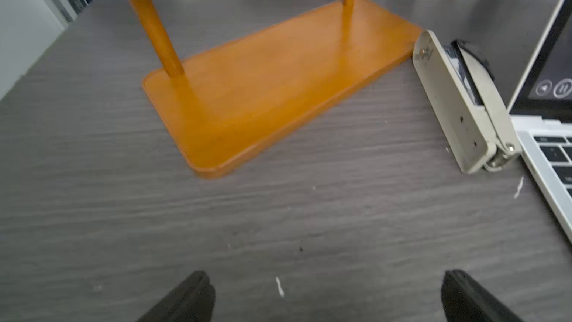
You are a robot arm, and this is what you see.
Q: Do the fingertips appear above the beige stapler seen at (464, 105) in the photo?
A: no
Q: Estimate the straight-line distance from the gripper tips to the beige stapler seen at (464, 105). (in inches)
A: 6.6in
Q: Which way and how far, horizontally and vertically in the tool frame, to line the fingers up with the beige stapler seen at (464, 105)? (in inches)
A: right: 4.3in and up: 1.1in
